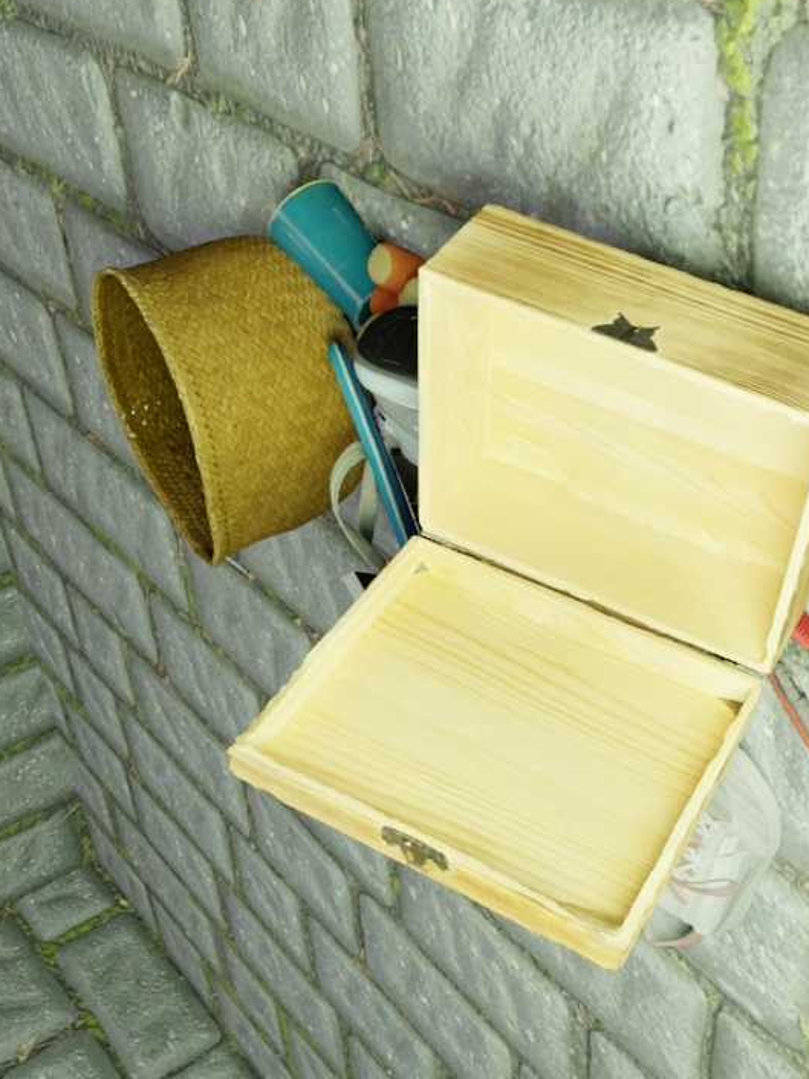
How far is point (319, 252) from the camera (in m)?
1.229
